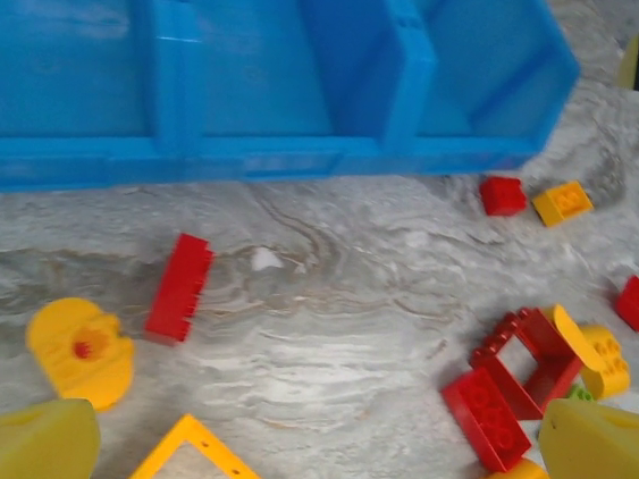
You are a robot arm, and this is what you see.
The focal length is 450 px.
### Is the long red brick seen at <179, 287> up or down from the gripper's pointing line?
Down

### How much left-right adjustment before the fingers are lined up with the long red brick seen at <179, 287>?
8.1 cm left

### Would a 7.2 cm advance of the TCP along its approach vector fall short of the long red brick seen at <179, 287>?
Yep

